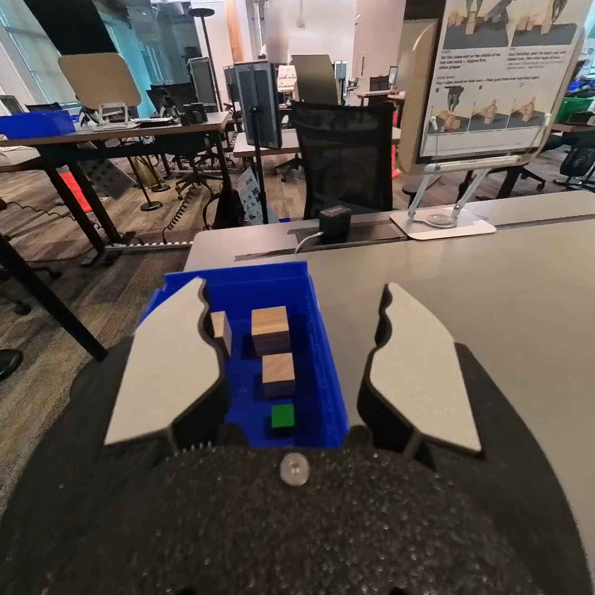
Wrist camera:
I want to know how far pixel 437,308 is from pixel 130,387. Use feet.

It's about 1.5 ft.

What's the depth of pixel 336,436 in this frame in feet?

Close to 0.7 ft.

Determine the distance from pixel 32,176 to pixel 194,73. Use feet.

It comes to 13.1 ft.

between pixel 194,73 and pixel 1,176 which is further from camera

It's pixel 1,176.

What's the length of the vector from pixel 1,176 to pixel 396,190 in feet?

Best guess: 20.3 ft.

